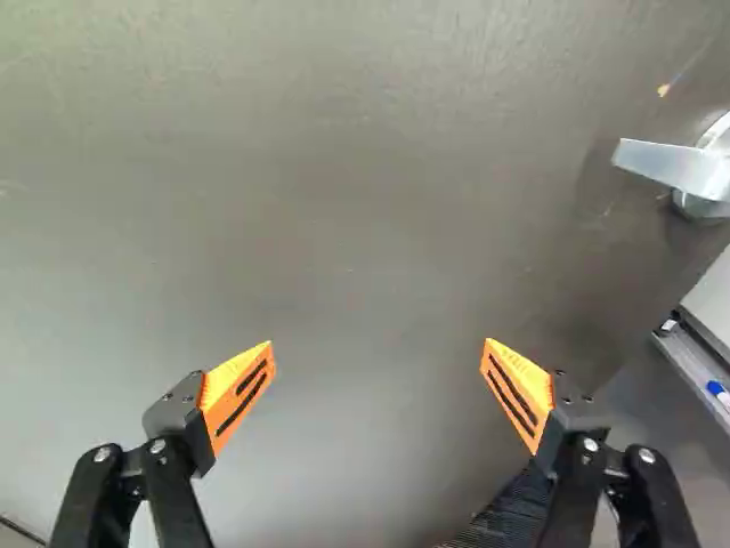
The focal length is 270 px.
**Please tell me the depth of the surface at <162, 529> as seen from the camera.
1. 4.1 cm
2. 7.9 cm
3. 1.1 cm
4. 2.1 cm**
2.

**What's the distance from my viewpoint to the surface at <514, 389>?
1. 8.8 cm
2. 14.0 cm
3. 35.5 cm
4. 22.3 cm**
2.

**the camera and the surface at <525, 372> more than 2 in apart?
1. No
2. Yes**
2.

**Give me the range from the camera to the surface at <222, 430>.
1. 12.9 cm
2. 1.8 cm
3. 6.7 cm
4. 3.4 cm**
1.

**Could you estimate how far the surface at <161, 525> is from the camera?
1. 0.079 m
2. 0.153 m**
1.

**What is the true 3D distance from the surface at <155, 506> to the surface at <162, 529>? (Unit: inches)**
0.3 in

